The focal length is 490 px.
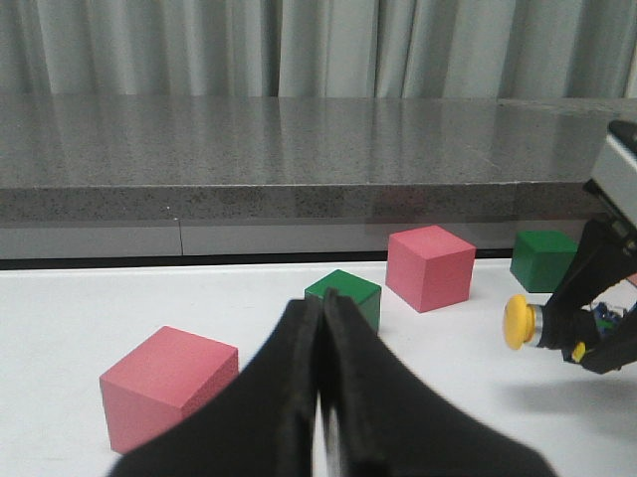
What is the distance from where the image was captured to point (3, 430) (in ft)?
1.104

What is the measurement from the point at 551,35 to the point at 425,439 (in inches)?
50.95

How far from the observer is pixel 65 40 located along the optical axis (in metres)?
1.085

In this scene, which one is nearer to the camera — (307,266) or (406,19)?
(307,266)

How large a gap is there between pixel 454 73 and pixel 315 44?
1.132 ft

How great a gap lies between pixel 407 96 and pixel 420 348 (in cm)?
83.5

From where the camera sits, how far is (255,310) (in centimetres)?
47.9

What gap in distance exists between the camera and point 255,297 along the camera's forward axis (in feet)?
1.646

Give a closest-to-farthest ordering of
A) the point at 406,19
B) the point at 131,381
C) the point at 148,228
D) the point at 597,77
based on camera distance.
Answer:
1. the point at 131,381
2. the point at 148,228
3. the point at 406,19
4. the point at 597,77

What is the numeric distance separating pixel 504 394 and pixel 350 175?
282 mm

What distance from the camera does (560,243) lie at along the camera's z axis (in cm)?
50.7

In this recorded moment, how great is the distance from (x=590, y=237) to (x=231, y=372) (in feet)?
0.828

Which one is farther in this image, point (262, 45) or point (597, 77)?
point (597, 77)

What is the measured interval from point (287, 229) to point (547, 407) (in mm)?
312

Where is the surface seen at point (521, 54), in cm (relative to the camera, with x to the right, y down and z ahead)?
(48.9, -39.4, 119.2)

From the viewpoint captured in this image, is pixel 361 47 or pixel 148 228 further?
pixel 361 47

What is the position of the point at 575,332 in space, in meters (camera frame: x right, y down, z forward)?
(0.168, 0.076, 0.323)

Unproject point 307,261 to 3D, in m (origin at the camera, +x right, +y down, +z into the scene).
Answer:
(-0.015, 0.054, 0.582)

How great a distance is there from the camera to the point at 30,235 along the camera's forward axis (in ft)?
1.777

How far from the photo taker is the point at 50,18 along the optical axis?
1.053 metres

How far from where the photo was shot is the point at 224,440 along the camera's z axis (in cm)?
6.1

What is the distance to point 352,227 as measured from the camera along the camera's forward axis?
1.845 feet

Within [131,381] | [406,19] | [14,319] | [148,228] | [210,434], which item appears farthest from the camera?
[406,19]
